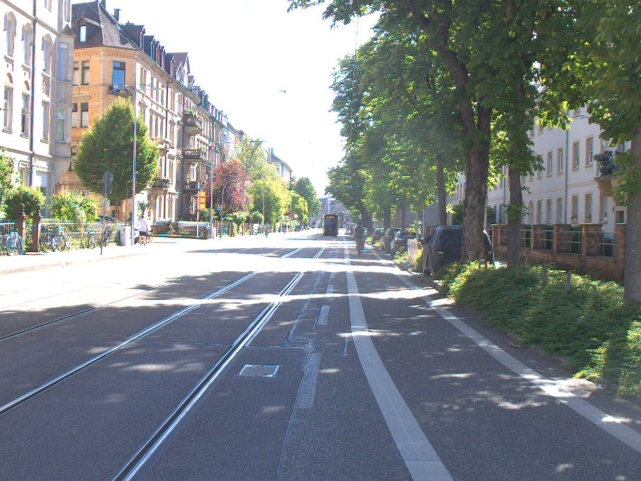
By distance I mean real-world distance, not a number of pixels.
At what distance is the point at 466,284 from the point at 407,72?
14.1 m

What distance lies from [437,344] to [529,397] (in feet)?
10.4

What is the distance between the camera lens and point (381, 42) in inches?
1378

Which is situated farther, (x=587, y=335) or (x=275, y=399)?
(x=587, y=335)

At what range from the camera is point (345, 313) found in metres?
13.9

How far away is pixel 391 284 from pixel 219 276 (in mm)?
4500

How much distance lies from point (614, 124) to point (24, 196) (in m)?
28.3

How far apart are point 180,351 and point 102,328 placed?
2.13 metres

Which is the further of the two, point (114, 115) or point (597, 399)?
point (114, 115)

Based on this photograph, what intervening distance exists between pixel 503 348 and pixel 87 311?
6.57 meters

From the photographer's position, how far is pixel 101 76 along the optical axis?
231 feet

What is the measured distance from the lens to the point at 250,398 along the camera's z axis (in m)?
7.19

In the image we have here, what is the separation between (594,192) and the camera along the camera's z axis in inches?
1825

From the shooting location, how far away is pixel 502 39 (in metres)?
15.7

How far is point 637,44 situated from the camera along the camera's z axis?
9.42 meters

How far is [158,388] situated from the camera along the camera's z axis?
7.46 meters

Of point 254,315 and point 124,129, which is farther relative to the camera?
point 124,129

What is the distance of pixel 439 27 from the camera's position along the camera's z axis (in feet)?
67.7

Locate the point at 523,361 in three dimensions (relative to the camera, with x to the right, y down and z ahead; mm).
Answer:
(2311, 1314, 9663)

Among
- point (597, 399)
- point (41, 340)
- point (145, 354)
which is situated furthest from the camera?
point (41, 340)

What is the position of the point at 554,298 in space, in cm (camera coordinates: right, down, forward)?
(337, 79, 1224)

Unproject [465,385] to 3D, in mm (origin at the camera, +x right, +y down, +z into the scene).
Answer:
(1375, 1312, 8052)

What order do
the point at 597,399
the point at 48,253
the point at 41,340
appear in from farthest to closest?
1. the point at 48,253
2. the point at 41,340
3. the point at 597,399
